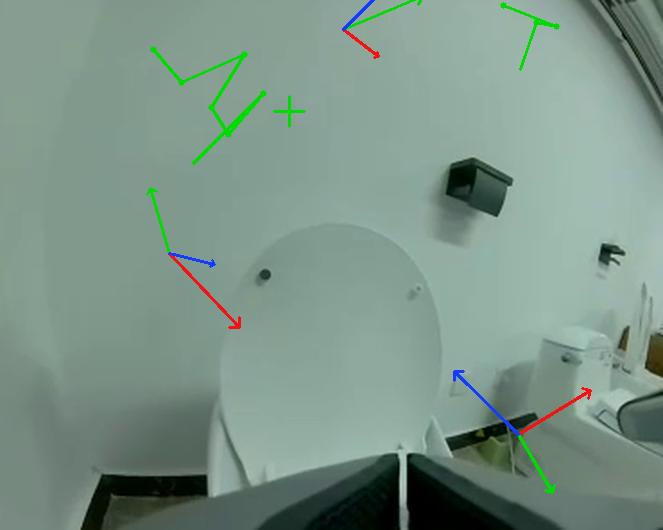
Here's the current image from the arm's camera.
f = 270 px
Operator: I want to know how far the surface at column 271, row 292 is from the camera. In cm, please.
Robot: 39
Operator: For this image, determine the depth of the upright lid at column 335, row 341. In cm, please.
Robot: 41
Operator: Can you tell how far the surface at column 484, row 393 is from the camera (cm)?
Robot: 91
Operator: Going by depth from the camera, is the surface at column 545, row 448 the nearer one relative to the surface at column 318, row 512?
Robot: no
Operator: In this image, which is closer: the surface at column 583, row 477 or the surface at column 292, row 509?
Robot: surface at column 292, row 509
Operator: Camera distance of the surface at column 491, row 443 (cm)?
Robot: 84
